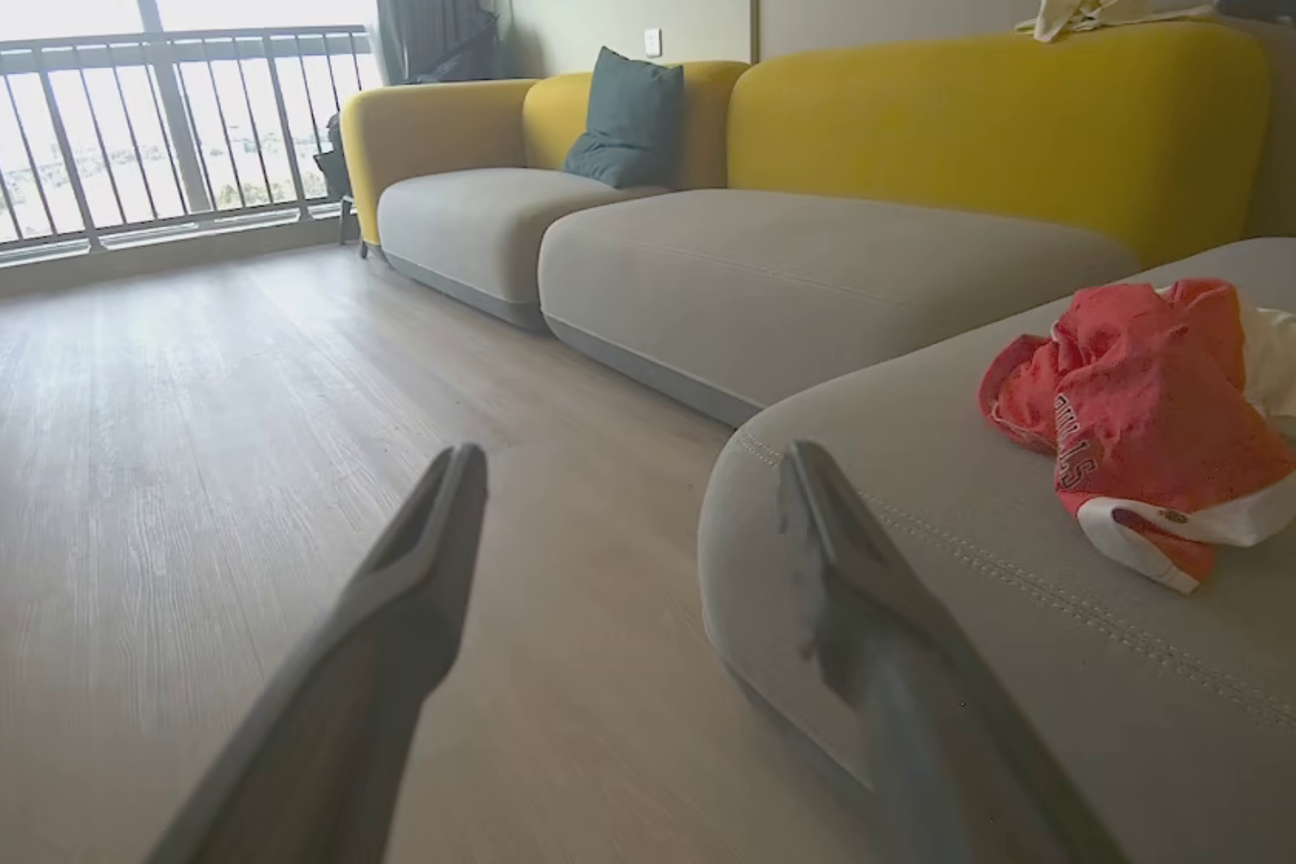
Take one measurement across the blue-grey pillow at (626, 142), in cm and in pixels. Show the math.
True size ≈ 31.9 cm
Opposite edges: (613, 185), (652, 63)
Size in pixels = √((652 - 613)² + (185 - 63)²) = 128 px
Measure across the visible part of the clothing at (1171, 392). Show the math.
True size ≈ 16.5 cm
Opposite edges: (1087, 290), (1282, 525)
Size in pixels = √((1282 - 1087)² + (525 - 290)²) = 305 px
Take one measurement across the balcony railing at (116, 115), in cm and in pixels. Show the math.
True size ≈ 72.9 cm
Opposite edges: (111, 35), (125, 234)
Size in pixels = √((125 - 111)² + (234 - 35)²) = 199 px
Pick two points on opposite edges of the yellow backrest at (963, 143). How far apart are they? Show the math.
True size ≈ 102.9 cm
Opposite edges: (729, 143), (1261, 143)
Size in pixels = 1261 - 729 = 532 px
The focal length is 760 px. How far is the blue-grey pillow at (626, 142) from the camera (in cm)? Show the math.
Depth = focal length · true size / size in pixels = 760 · 31.9 / 128 = 189.4 cm
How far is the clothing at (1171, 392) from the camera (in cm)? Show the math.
Depth = focal length · true size / size in pixels = 760 · 16.5 / 305 = 41.1 cm
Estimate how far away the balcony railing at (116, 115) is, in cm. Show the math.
Depth = focal length · true size / size in pixels = 760 · 72.9 / 199 = 278.4 cm
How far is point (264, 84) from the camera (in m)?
3.08
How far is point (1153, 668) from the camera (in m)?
0.39
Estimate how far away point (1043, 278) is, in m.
1.05
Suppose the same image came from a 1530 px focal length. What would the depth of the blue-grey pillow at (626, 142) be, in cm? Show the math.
Depth = focal length · true size / size in pixels = 1530 · 31.9 / 128 = 381.3 cm
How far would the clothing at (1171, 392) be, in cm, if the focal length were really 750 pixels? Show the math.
Depth = focal length · true size / size in pixels = 750 · 16.5 / 305 = 40.6 cm
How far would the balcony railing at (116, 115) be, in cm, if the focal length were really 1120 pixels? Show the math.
Depth = focal length · true size / size in pixels = 1120 · 72.9 / 199 = 410.3 cm
